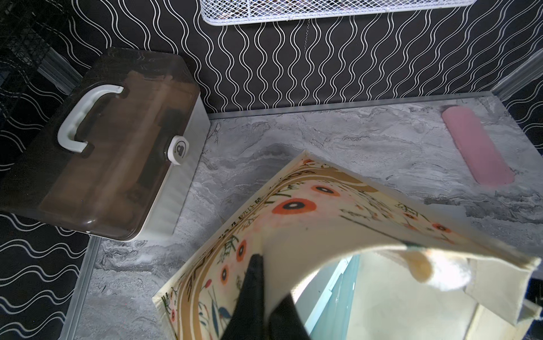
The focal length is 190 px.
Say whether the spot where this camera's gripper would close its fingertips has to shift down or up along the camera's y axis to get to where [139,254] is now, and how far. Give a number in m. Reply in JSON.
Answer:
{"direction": "down", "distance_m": 0.146}

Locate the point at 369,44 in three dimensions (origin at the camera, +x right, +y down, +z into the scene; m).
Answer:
(0.242, -0.258, 0.448)

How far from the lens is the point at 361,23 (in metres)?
0.411

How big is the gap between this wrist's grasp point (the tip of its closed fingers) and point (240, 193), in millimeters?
386

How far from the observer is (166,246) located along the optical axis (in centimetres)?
42.8

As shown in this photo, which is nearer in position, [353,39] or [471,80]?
[353,39]

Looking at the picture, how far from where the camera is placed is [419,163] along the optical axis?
49.3cm

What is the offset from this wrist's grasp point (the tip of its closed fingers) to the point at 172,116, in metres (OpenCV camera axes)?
(-0.183, -0.131, 0.272)

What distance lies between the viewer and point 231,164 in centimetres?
50.8

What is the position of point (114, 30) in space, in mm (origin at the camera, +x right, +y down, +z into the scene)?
(-317, -252, 392)

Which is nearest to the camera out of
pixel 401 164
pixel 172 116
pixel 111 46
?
pixel 172 116

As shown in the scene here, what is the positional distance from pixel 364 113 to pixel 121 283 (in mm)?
725

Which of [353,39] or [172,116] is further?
[353,39]

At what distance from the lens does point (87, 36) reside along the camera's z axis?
1.300ft

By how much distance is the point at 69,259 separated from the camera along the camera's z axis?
432 mm

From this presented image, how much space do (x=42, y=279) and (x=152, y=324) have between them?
23.7 cm

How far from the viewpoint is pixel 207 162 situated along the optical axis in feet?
1.679

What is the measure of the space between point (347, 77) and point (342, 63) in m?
0.049

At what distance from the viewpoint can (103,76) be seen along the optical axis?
36.1cm

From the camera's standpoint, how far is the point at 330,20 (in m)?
0.401

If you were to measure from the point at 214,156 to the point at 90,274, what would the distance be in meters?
0.357

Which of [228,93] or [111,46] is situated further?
[228,93]

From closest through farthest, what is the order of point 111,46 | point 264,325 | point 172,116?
1. point 264,325
2. point 172,116
3. point 111,46

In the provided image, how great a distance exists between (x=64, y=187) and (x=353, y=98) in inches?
26.72

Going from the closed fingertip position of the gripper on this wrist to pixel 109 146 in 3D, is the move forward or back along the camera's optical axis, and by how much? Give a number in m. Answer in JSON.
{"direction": "forward", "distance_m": 0.202}

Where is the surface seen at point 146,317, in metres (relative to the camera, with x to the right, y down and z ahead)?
(-0.238, 0.290, 0.375)

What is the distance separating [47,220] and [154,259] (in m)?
0.205
